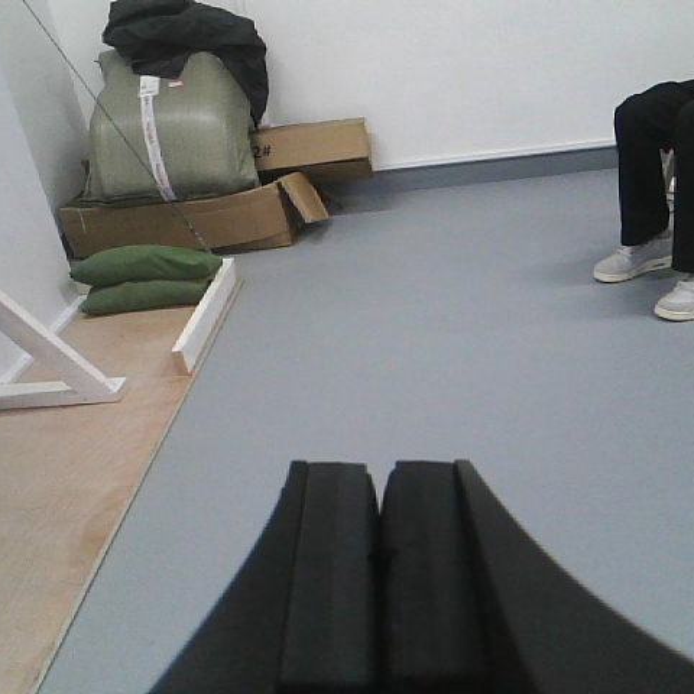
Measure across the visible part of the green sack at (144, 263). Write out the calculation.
Physical size ~ 48.0 cm
Edge pixels: (72, 269), (220, 257)
Size in the image = sqrt((220 - 72)**2 + (269 - 257)**2) = 148 px
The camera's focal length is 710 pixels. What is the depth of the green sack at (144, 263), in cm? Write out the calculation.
Distance from the camera = focal length * physical size / size in the image = 710 * 48.0 / 148 = 230.3 cm
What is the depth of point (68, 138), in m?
3.030
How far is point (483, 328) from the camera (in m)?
2.041
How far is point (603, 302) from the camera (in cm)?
209.6
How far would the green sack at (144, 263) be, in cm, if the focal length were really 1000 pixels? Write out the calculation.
Distance from the camera = focal length * physical size / size in the image = 1000 * 48.0 / 148 = 324.3 cm
